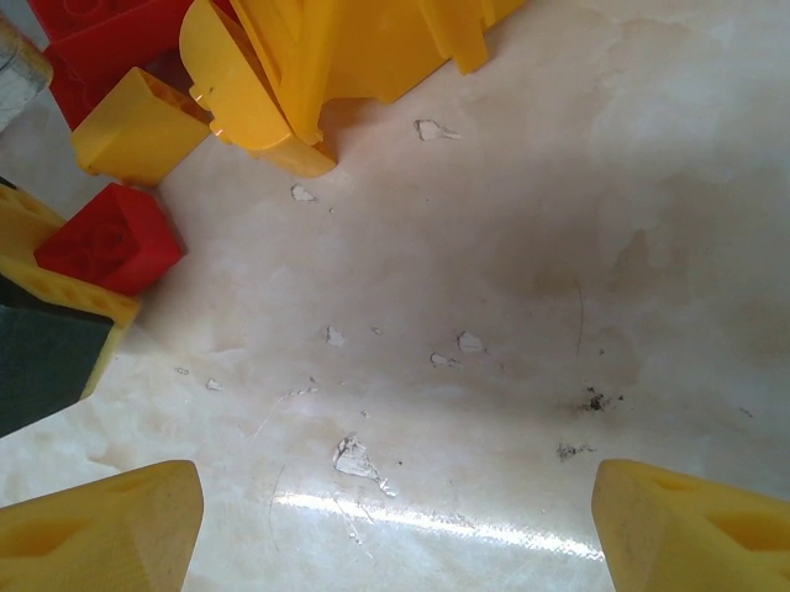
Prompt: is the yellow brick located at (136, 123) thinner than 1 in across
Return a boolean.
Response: False

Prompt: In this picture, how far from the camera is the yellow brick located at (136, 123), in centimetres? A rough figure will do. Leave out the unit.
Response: 17

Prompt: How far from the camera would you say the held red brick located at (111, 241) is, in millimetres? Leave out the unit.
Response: 179

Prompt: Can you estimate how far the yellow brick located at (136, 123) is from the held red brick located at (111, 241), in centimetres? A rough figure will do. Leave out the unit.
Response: 4

